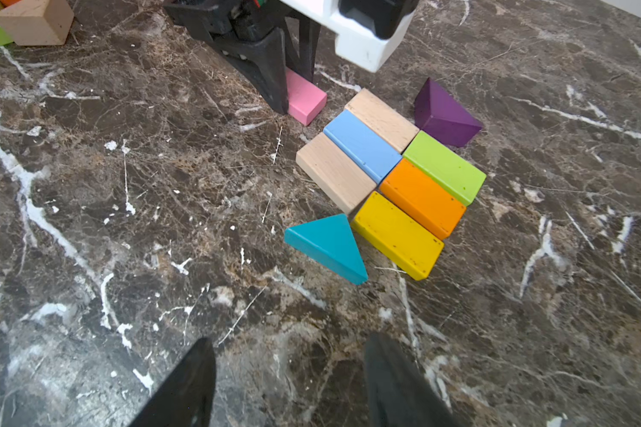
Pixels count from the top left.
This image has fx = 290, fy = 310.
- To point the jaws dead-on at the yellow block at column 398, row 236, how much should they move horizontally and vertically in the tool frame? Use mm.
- Right: 73 millimetres, down: 32 millimetres.
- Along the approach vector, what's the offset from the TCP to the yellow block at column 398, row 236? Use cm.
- Around 10.4 centimetres.
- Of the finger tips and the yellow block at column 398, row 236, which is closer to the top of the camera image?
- The yellow block at column 398, row 236.
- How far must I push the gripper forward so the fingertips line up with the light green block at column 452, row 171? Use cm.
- Around 14.5 centimetres.
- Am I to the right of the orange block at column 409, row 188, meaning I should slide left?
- No.
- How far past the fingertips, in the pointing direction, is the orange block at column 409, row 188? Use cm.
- Around 13.2 centimetres.
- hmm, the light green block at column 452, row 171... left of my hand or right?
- Right.
